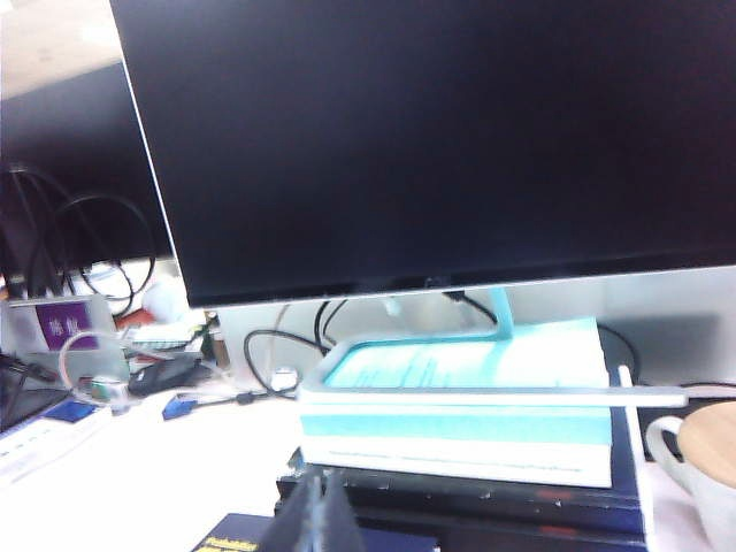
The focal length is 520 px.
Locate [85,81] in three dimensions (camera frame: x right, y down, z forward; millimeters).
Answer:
(-444, -297, 806)

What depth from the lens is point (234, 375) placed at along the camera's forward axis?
78.8 centimetres

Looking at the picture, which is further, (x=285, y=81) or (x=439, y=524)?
(x=285, y=81)

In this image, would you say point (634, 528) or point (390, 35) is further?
point (390, 35)

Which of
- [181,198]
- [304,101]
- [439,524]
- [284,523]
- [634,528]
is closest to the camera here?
[284,523]

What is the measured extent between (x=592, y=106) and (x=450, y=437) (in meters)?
0.271

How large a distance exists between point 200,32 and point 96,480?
0.491 metres

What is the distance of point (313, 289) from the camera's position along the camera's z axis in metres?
0.493

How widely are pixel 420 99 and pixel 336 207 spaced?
0.380 ft

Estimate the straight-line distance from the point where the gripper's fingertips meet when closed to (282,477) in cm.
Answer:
39.1

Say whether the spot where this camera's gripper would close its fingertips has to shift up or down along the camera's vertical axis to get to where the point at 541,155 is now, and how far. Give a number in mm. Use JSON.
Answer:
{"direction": "up", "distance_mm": 127}

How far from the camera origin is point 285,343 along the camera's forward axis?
2.400ft

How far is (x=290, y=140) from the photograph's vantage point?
1.500ft

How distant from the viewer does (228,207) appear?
49.6 cm

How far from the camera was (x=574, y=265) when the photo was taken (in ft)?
1.352

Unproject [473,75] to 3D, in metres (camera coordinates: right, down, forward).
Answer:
(0.075, -0.151, 0.398)

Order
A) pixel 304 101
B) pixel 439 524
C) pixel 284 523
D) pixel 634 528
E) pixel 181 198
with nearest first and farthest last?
pixel 284 523
pixel 634 528
pixel 439 524
pixel 304 101
pixel 181 198

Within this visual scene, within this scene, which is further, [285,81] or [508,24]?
[285,81]

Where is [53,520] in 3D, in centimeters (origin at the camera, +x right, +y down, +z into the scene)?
(-32.6, 25.0, 53.0)

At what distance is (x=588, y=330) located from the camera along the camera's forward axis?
1.677 ft

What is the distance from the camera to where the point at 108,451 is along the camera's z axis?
0.653 m

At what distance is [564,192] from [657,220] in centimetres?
6.8

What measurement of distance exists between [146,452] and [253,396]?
14.7cm

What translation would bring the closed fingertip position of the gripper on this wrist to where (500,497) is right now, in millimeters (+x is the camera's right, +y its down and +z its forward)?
(101, 125, 286)

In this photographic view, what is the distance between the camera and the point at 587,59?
0.373 m

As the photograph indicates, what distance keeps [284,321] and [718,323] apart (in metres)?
0.513

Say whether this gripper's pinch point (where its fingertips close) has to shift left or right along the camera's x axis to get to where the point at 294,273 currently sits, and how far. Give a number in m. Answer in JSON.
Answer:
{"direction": "left", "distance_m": 0.066}
